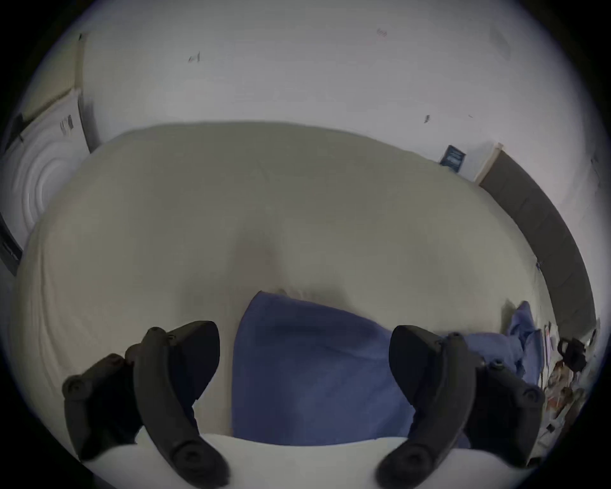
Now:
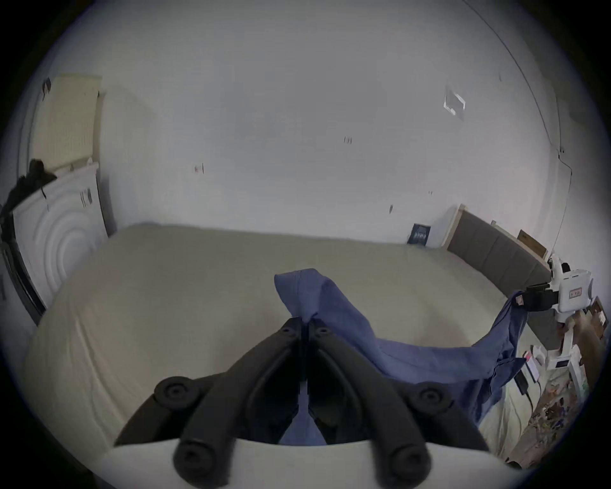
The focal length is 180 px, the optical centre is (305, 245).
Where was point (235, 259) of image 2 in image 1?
[231, 140]
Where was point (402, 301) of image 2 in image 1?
[451, 215]
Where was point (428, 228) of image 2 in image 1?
[462, 155]
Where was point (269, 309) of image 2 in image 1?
[273, 189]
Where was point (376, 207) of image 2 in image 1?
[411, 112]
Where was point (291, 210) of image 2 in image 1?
[308, 97]
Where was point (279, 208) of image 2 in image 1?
[293, 93]
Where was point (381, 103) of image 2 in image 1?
out of view
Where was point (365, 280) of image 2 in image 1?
[406, 180]
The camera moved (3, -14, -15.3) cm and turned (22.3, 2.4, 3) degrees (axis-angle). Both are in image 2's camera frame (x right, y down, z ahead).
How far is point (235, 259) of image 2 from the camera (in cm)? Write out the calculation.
Same point in image 1: (231, 140)
Lens distortion: too large to triangulate
Estimated depth ~ 59.6 cm
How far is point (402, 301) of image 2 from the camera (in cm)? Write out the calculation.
Same point in image 1: (451, 215)
Lens distortion: too large to triangulate
Estimated depth ~ 53.2 cm
